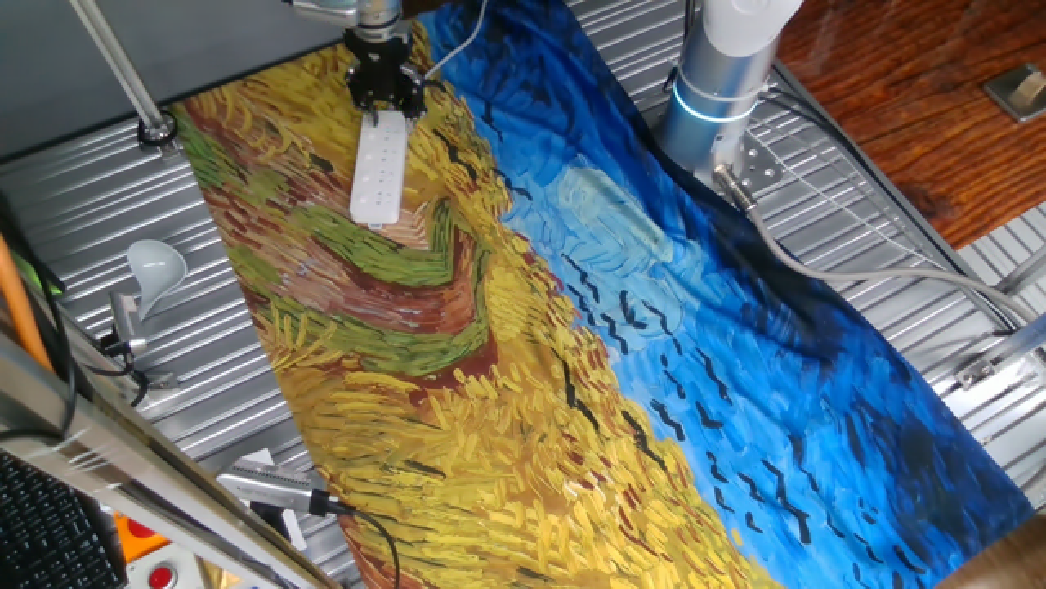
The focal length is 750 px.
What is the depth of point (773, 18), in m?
0.91
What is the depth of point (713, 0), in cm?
91.5
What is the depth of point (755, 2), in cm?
89.5
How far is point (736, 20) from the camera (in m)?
0.93
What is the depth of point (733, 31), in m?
0.94
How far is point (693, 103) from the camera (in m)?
1.08
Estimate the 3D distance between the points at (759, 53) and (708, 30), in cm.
7.3
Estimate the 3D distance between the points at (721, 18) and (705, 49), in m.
0.06
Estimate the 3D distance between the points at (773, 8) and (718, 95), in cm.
16.1
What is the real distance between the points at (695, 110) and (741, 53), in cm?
12.6
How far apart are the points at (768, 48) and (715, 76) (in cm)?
7.6
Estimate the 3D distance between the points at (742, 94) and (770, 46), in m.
0.08
